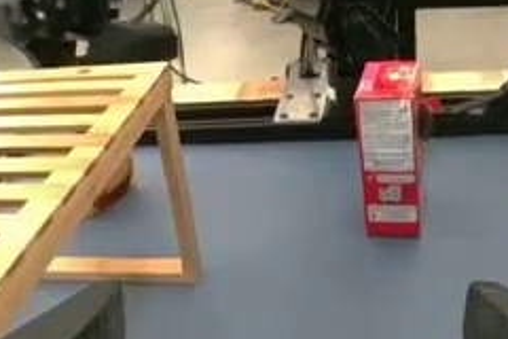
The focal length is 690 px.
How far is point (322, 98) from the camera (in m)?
0.734
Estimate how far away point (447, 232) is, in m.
0.538
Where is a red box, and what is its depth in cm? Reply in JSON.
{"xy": [390, 79], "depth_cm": 49.6}
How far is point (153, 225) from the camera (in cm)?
59.6
